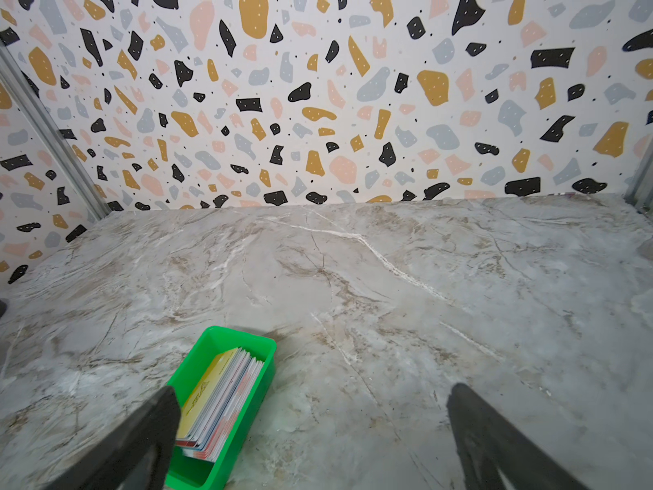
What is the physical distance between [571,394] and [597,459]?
0.158 feet

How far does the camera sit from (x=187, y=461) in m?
0.252

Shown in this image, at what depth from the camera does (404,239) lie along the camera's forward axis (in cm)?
46.2

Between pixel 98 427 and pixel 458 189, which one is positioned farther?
pixel 458 189

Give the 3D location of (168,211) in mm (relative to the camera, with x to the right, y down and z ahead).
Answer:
(-403, -80, 683)

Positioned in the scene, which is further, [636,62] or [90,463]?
[636,62]

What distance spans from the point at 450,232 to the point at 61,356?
605 millimetres

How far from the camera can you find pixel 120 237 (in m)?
0.614

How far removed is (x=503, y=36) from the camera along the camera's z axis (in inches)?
16.42

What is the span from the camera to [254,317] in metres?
0.379

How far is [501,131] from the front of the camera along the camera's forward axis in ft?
1.594

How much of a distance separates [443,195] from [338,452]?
0.474 meters

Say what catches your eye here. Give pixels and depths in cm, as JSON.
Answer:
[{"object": "small green plastic tray", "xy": [237, 337], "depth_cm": 30.7}, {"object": "thin glossy credit cards", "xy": [221, 394], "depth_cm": 25.9}]

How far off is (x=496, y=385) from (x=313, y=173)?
1.529 feet

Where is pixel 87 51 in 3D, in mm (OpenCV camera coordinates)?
(-482, -363, 530)

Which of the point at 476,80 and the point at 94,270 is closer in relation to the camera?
the point at 476,80

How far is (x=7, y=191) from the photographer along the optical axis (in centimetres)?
57.7

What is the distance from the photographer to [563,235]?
418 millimetres
